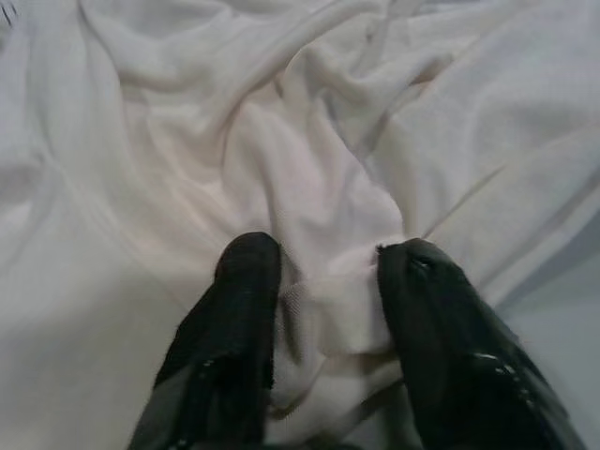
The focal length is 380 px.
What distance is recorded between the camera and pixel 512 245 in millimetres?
99

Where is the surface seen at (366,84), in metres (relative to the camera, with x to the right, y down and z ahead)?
(0.021, -0.044, 0.118)

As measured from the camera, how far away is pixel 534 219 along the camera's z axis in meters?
0.10

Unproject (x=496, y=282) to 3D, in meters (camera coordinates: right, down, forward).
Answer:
(0.051, 0.014, 0.098)

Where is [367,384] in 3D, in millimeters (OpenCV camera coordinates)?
(16, 37, 89)

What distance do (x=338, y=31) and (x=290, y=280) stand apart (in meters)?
0.08

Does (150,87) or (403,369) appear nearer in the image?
(403,369)

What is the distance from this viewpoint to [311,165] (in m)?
0.11

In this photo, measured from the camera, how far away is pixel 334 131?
0.12 meters

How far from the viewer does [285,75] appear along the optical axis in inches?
4.94

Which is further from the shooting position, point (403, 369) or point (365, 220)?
point (365, 220)

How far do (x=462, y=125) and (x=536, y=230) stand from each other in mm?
38

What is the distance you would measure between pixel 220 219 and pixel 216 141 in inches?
1.14

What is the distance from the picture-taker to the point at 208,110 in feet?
0.42

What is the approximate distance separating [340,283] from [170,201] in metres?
0.06

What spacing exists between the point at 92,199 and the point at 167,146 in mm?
29

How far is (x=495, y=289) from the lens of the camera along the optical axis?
0.10 meters

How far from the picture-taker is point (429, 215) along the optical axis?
107 mm

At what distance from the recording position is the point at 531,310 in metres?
0.10

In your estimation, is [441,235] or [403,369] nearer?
[403,369]

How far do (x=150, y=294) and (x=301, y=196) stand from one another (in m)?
0.05
